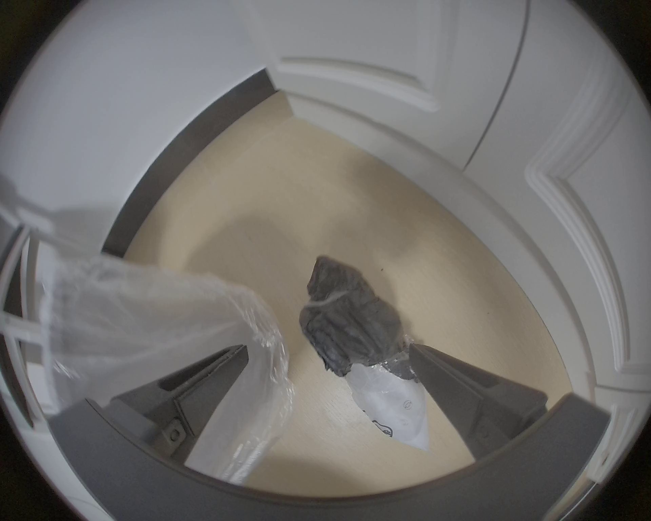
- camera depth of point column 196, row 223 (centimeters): 33.5
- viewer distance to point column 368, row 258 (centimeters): 23.9
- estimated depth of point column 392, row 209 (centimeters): 24.9
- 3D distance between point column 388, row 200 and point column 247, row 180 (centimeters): 28.2
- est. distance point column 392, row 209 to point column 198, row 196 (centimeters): 44.1
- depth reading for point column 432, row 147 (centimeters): 15.8
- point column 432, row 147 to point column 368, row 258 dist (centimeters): 16.1
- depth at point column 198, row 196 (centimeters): 36.1
